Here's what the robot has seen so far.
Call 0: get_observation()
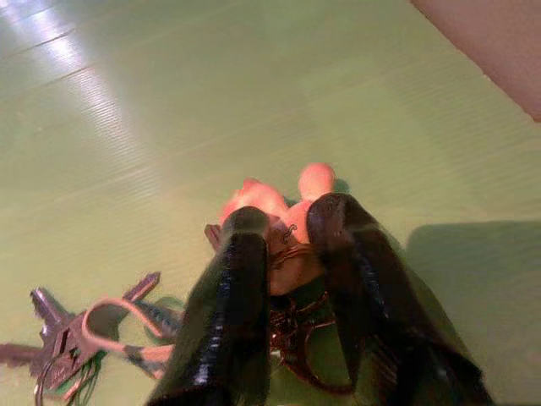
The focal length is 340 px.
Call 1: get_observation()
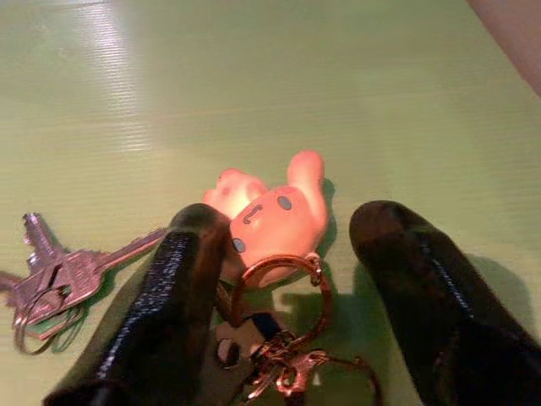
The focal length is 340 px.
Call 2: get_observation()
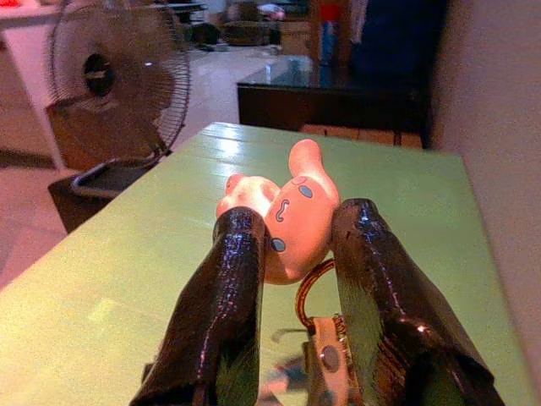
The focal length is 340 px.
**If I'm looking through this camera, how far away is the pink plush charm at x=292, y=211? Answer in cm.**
10 centimetres

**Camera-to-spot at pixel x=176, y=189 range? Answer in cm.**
47 centimetres

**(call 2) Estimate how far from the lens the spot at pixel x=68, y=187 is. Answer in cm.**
92 centimetres

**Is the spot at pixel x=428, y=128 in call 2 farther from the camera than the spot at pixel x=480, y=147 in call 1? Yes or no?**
Yes

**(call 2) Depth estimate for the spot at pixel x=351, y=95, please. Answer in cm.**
86 centimetres

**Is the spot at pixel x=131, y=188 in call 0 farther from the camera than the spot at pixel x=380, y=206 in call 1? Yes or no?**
Yes

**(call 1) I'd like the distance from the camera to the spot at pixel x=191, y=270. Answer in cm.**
7 centimetres

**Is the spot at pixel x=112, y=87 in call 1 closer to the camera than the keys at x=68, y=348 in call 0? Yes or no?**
No

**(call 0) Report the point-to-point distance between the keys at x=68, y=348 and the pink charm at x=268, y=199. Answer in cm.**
9 centimetres

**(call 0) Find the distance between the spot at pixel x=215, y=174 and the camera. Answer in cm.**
16 centimetres

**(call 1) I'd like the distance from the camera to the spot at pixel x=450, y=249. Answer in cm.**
7 centimetres

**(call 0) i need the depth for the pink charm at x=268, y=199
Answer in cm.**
12 centimetres

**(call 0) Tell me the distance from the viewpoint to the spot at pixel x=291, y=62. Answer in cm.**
18 centimetres

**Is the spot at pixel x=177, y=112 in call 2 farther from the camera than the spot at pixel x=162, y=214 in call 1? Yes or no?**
Yes

